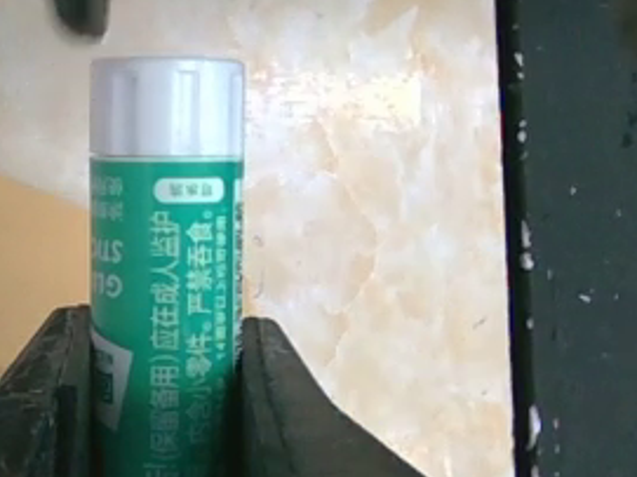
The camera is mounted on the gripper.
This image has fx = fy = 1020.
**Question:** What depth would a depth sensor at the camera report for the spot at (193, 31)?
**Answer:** 35.1 cm

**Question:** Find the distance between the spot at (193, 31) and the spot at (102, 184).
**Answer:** 24.0 cm

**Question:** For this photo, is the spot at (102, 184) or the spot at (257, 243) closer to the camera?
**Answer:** the spot at (102, 184)

